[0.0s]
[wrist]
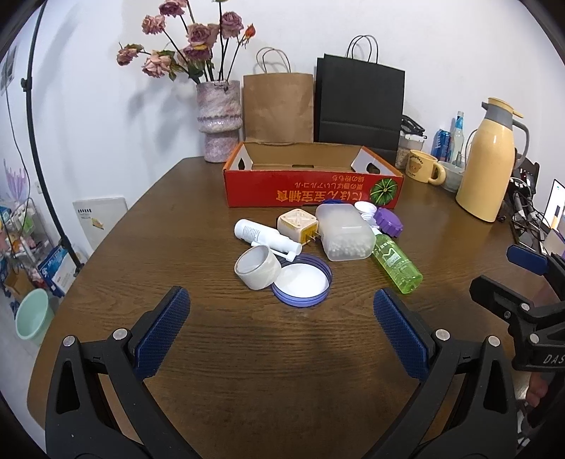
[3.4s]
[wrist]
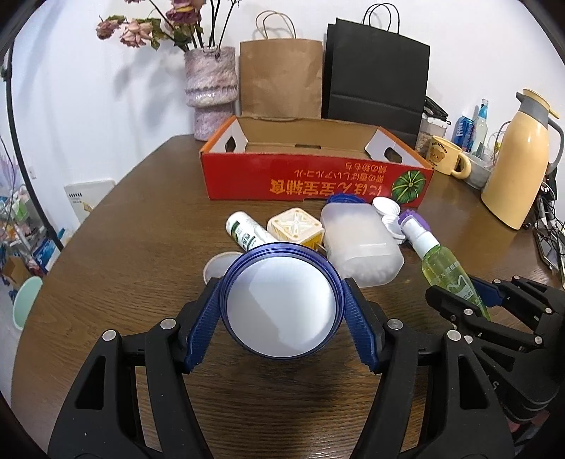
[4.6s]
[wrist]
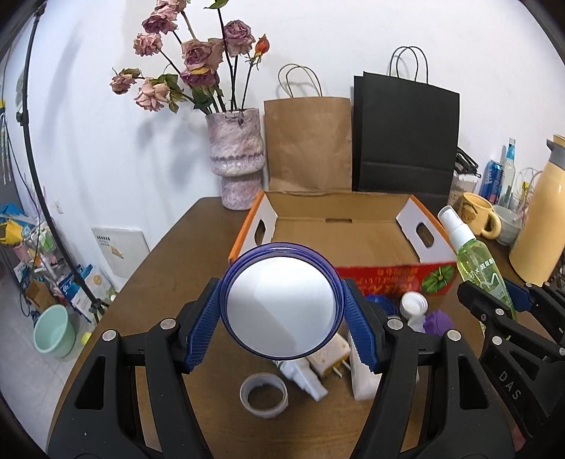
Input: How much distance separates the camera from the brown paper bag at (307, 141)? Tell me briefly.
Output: About 46.4 cm from the camera.
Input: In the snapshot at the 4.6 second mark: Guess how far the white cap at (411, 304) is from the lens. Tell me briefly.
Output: It's roughly 23.6 cm from the lens.
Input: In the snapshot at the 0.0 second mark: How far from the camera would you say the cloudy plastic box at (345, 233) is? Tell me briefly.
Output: Close to 24.9 cm.
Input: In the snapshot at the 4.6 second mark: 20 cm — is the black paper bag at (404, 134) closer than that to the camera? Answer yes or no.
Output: no
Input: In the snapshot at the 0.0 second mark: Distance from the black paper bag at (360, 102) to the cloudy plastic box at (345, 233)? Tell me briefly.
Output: Straight line: 44.8 cm.
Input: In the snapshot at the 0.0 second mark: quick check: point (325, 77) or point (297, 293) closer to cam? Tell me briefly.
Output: Point (297, 293) sits closer.
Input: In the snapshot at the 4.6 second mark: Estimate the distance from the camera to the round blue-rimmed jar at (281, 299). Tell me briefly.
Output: I'd estimate 11.2 cm.
